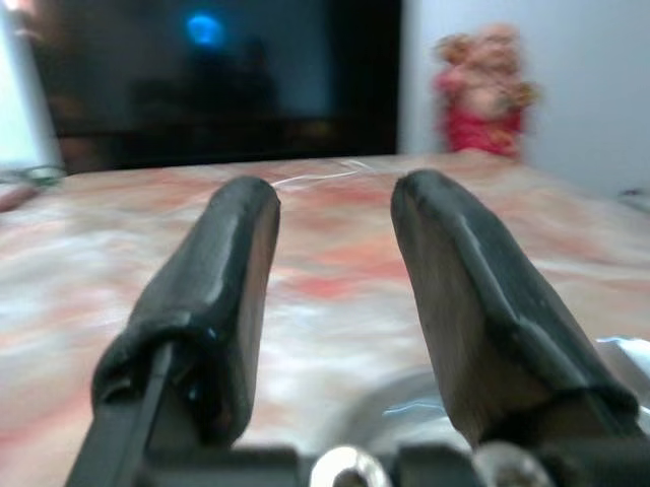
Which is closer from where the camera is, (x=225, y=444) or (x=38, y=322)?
(x=225, y=444)

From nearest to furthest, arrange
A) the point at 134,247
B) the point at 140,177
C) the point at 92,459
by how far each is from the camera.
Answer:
the point at 92,459 → the point at 134,247 → the point at 140,177

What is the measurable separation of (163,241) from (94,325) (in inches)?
6.23

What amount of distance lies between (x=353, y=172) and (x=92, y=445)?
2.397 feet

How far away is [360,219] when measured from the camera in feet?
1.637

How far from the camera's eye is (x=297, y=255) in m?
0.413

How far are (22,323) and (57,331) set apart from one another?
0.037 m

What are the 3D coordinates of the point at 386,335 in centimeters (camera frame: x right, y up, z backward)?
(4.5, -6.8, -29.0)

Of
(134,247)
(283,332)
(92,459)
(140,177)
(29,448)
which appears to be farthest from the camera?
(140,177)

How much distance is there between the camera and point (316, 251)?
0.421 meters

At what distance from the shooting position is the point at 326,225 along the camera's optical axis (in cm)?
48.5

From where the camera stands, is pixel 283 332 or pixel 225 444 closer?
pixel 225 444

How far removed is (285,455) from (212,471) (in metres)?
0.011

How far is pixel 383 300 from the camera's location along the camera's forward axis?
33.1 cm

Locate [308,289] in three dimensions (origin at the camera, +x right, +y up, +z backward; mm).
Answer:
(-12, -43, -352)

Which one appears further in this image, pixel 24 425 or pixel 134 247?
pixel 134 247

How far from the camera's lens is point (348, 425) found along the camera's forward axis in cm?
20.8

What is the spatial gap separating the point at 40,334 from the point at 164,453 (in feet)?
1.017

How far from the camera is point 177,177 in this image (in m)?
0.831

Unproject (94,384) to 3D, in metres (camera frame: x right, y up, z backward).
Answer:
(-0.038, -0.024, -0.068)

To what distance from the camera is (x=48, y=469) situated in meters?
0.201

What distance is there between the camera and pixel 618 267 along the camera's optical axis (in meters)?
0.368

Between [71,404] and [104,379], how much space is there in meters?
0.218
